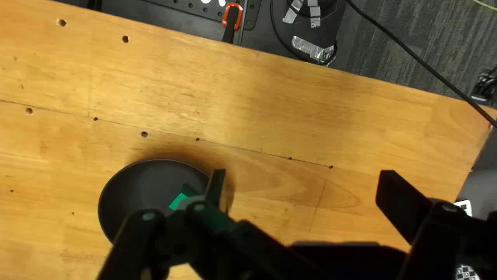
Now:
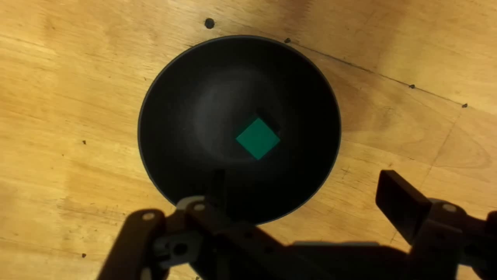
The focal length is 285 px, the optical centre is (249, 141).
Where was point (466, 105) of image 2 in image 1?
[332, 166]
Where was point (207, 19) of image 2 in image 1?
[142, 132]
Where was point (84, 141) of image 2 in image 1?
[72, 213]
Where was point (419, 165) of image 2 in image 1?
[307, 208]
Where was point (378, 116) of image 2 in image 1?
[270, 179]
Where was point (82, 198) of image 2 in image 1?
[76, 248]
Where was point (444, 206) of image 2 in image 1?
on the gripper
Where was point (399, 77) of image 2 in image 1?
[279, 153]
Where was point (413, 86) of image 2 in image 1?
[290, 158]
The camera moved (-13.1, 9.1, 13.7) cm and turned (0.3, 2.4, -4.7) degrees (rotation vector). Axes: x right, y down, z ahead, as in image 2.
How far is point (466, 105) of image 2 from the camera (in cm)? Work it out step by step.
In image 1: (332, 166)
Lens distortion: small
Without the rotation = (332, 166) rotated by (-0.3, -2.4, 4.7) degrees = (317, 173)
Disparity in x = 317 − 466 = -149 px
Pixels from centre = 317 − 249 = 68 px
Depth = (focal length × move right − pixels from centre × move ahead) ÷ disparity = (285 × (-13.1) − 68 × 13.7) ÷ (-149) = (-3733.5 − 931.6) ÷ (-149) = -4665.1 ÷ (-149) = 31.3 cm
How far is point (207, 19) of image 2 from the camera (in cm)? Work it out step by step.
In image 1: (142, 132)
Lens distortion: small
Without the rotation = (142, 132) rotated by (-0.3, -2.4, 4.7) degrees = (129, 124)
Disparity in y = 124 − 19 = 105 px
Pixels from centre = 124 − 141 = -17 px
Depth = (focal length × move down − pixels from centre × move ahead) ÷ disparity = (285 × 9.1 − (-17) × 13.7) ÷ 105 = (2593.5 − (-232.9)) ÷ 105 = 2826.4 ÷ 105 = 26.9 cm
